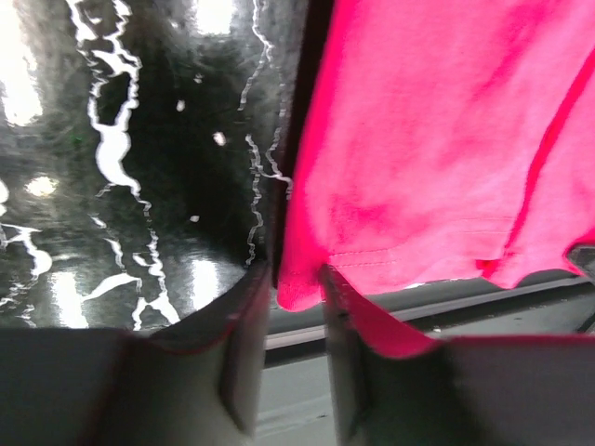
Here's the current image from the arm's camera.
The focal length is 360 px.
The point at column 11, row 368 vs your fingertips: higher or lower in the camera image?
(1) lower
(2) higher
1
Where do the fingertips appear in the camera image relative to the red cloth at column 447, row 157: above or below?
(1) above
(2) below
2
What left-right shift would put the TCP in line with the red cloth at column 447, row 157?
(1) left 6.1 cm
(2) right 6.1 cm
2
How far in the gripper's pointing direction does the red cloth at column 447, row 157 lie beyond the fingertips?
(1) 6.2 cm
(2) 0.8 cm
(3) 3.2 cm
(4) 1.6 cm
3
